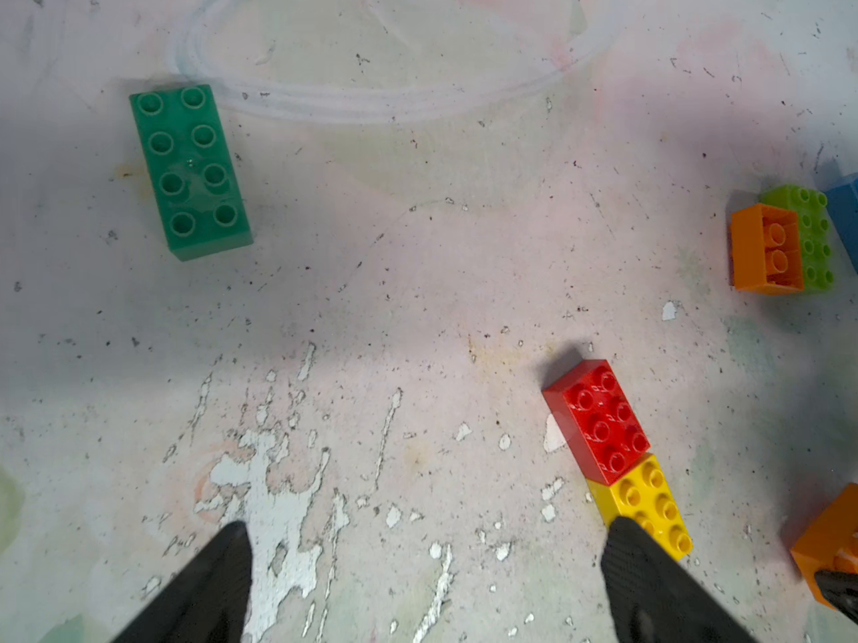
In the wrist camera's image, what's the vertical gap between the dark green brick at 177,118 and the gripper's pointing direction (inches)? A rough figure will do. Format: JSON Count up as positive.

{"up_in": 2}

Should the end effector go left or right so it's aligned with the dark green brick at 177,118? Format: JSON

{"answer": "left"}

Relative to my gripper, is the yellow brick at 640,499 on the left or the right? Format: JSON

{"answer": "right"}

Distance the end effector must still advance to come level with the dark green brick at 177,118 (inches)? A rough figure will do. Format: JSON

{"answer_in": 5}

